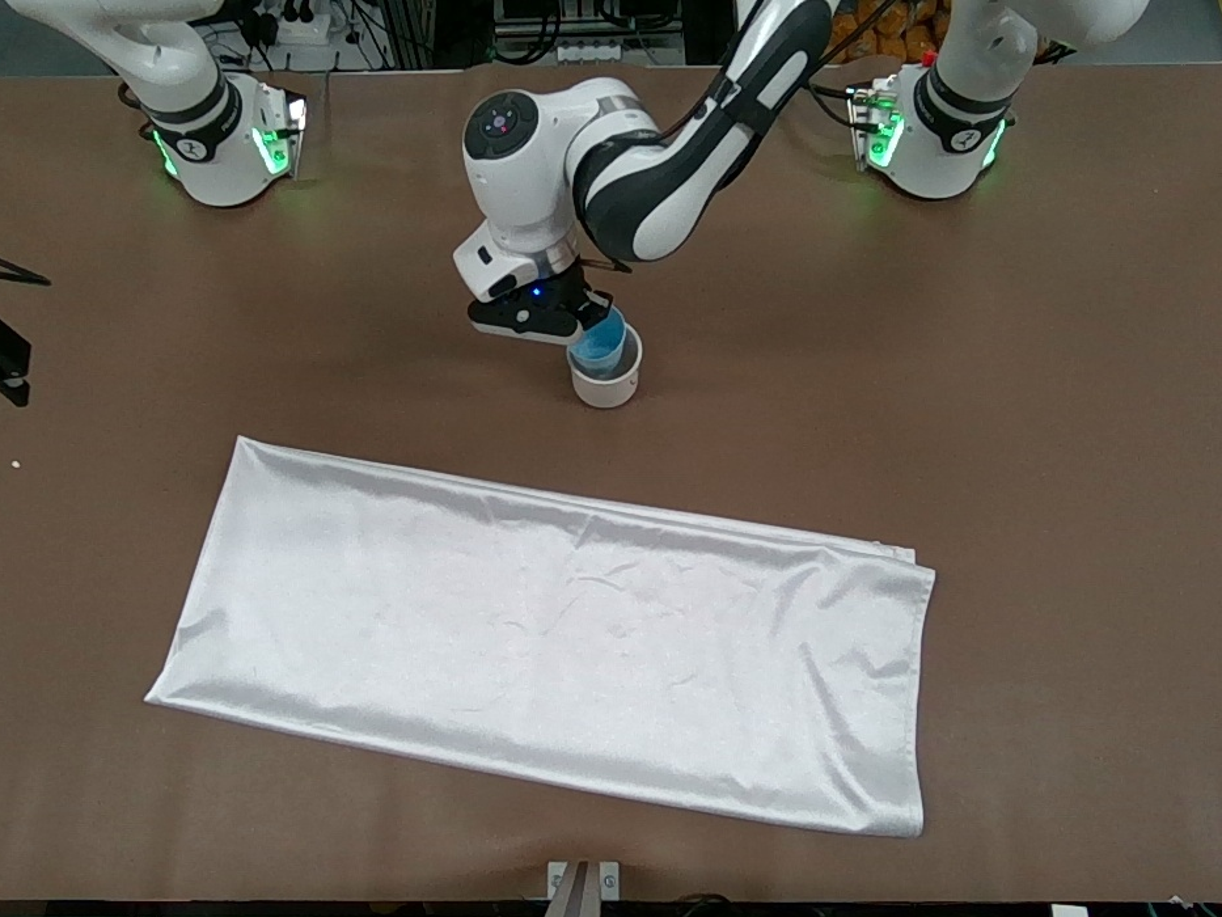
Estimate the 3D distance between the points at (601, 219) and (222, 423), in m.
0.667
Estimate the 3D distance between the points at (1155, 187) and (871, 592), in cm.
77.3
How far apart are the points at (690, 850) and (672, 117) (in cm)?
100.9
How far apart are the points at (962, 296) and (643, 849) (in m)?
0.843
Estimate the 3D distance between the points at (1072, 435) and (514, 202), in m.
0.811
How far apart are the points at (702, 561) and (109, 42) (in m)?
0.936
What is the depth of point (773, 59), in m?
0.665
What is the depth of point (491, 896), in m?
0.948
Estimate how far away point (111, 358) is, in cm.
119.2
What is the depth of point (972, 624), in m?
1.045
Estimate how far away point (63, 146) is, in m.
1.322
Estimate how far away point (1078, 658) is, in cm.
102.9
